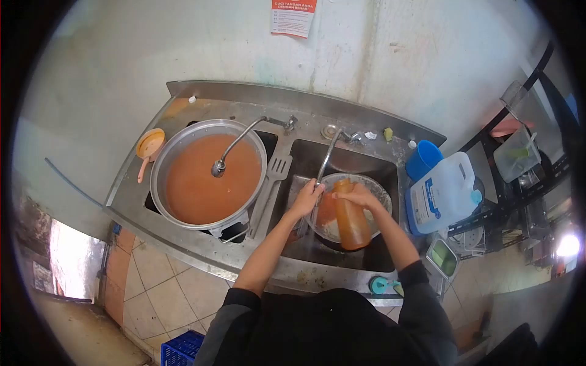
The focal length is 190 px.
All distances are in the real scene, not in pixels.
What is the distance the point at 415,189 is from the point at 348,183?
262 millimetres

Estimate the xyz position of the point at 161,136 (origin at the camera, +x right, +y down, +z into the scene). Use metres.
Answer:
(-0.621, -0.213, 0.655)

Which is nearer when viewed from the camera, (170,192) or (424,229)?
(424,229)

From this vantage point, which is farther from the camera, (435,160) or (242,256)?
(435,160)

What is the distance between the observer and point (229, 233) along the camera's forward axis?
543 mm

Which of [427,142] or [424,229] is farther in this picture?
[427,142]

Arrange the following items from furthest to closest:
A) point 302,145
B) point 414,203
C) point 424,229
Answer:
point 302,145, point 414,203, point 424,229

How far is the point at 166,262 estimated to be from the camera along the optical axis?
106.2 cm

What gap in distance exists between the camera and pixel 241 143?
687 millimetres

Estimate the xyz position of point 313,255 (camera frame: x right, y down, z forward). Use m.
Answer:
(0.062, 0.330, 0.815)

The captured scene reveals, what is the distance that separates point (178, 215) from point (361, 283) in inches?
26.48

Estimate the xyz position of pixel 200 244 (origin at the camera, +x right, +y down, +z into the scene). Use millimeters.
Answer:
(-318, 195, 519)

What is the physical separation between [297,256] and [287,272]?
311 millimetres

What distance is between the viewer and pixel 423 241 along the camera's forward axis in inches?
22.19

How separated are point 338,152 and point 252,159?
0.475m

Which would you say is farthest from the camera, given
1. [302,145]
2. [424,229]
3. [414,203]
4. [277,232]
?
[302,145]

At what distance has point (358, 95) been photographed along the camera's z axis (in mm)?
686

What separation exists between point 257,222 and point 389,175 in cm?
59.7

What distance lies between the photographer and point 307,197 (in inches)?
19.67

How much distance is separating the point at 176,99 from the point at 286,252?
1003mm

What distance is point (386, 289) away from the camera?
0.494 metres

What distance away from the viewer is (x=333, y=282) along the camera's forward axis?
0.503 metres

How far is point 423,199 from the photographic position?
0.516 m
